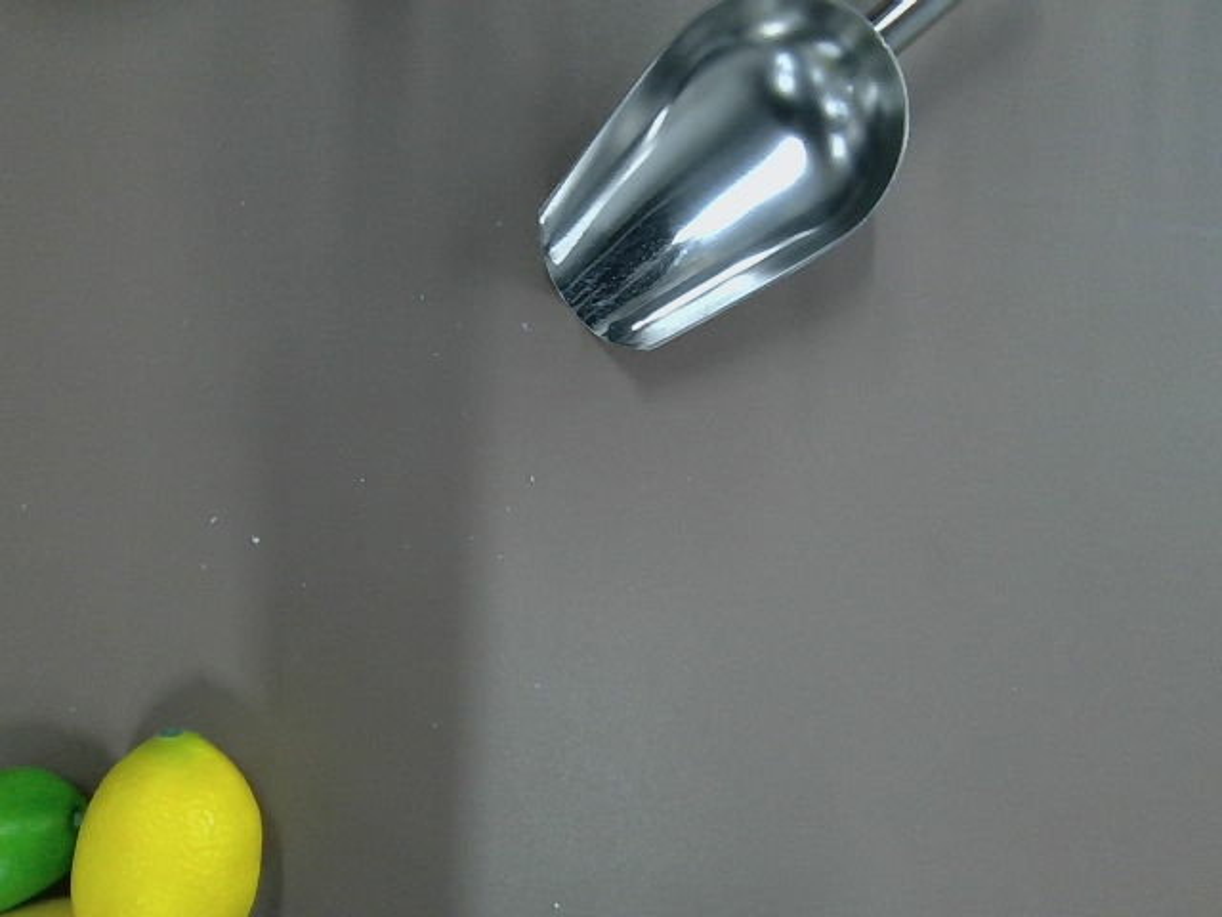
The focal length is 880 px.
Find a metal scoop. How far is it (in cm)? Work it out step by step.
Position in the image: (753, 148)
Edge pixels: (662, 53), (844, 236)
Apparent span = sqrt((844 - 662)**2 + (236 - 53)**2) = 258 px
Actual span ~ 9.7 cm
Depth = focal length * actual span / apparent span = 880 * 9.7 / 258 = 33.1 cm
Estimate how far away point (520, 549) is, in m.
0.37
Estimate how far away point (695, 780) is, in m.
0.37
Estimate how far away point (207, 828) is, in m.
0.33
